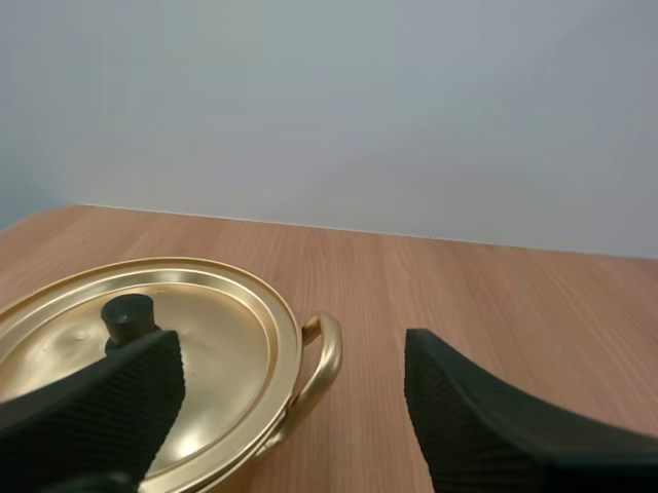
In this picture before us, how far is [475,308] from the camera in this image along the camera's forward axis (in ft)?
1.264

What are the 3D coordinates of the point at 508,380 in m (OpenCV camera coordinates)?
(0.133, 0.105, 0.308)

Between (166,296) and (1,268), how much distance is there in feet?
0.738

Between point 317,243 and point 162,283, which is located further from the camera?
point 317,243

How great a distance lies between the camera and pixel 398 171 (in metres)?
0.460

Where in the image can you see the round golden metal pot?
(323, 362)

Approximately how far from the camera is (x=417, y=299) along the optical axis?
1.281 ft

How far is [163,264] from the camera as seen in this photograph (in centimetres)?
27.1

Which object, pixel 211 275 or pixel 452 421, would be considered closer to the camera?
pixel 452 421

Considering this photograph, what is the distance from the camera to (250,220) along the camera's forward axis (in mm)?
501

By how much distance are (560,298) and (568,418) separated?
400 millimetres

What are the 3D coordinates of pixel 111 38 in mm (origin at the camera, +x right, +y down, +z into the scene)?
(-224, -207, 394)

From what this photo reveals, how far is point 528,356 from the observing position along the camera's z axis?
0.334 meters

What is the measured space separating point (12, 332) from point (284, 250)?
260 millimetres

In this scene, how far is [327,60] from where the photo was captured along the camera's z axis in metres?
0.399

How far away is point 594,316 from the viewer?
1.283 ft

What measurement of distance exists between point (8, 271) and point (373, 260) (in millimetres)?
356

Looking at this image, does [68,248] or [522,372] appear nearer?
[522,372]
